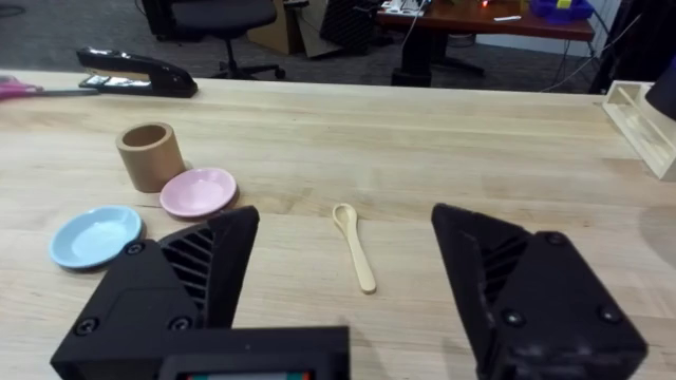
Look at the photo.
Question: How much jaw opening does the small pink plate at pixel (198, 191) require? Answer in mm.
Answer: around 77 millimeters

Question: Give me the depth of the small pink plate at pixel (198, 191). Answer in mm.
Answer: around 424 millimeters

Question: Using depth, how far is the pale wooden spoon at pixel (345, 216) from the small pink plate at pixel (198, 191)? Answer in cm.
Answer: around 16.6 centimeters

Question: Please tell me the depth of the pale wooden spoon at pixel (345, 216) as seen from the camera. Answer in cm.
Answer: around 40.2 centimeters

